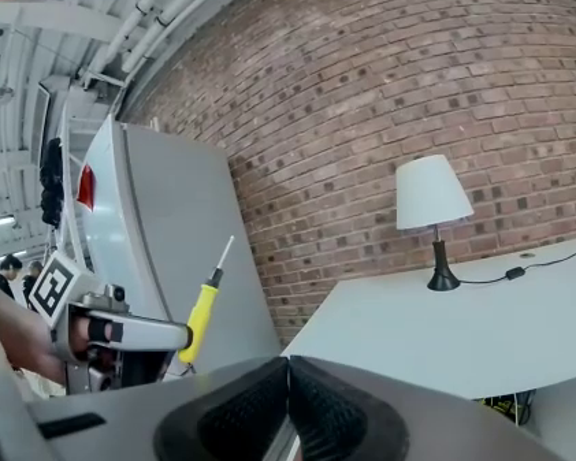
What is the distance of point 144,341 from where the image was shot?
153mm

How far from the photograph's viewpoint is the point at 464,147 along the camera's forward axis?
1.980 ft

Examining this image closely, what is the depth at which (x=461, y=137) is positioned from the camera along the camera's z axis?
0.604 meters

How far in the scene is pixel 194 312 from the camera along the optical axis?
0.190m

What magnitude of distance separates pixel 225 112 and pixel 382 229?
100.9cm

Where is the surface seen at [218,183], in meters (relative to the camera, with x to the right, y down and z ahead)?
(-0.316, -0.215, 0.922)

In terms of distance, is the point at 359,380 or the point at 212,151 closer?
the point at 359,380

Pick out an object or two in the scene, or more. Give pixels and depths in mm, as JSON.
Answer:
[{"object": "screwdriver", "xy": [201, 307], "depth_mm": 193}]

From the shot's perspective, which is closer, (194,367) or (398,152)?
(194,367)

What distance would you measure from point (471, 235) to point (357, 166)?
515 mm

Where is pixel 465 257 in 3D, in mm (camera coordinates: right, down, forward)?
(676, 84, 634)

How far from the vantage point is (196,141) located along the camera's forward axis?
85.4 centimetres

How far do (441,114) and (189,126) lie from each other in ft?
4.392

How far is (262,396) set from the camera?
0.072 m

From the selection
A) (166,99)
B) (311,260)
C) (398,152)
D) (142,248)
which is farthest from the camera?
(166,99)

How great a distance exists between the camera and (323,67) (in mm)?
806

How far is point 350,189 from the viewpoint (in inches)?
32.34

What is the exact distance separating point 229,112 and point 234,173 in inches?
13.49
